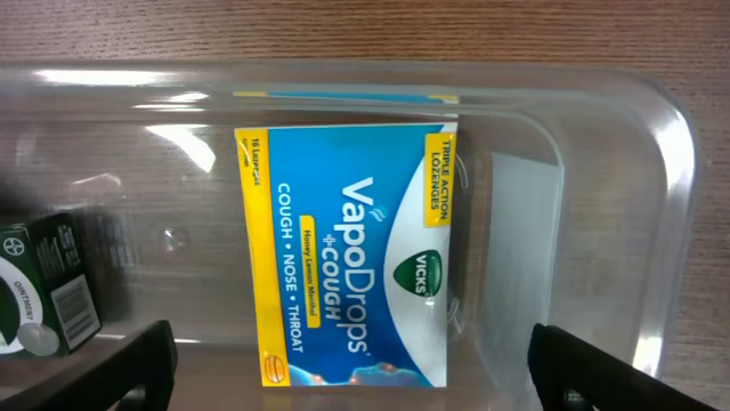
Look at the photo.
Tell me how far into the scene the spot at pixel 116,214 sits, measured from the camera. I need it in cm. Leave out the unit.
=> 18.2
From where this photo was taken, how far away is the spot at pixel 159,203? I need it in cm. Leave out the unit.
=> 18.0
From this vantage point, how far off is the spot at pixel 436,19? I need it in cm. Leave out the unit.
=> 15.5
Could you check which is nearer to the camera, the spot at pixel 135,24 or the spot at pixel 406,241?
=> spot at pixel 406,241
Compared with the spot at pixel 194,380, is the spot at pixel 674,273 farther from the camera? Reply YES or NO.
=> NO
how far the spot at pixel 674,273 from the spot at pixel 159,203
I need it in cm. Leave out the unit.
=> 24.8
